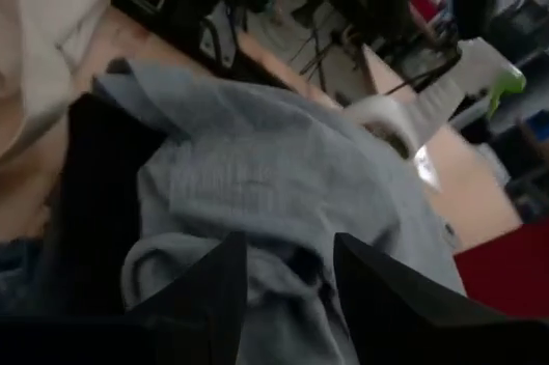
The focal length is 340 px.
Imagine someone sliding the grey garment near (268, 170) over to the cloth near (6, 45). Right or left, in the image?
left
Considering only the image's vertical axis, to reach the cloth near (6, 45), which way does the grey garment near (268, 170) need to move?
up
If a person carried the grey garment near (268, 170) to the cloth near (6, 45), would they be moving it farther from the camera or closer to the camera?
farther
